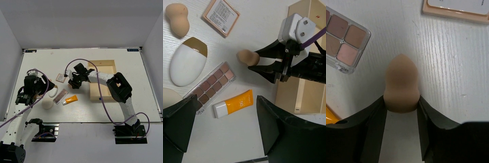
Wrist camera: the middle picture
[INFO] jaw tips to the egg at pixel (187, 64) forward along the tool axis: 10.9 centimetres
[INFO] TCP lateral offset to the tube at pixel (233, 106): Right by 1.1 centimetres
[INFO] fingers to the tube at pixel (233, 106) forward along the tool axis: 8.0 centimetres
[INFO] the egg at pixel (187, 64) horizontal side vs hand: Left
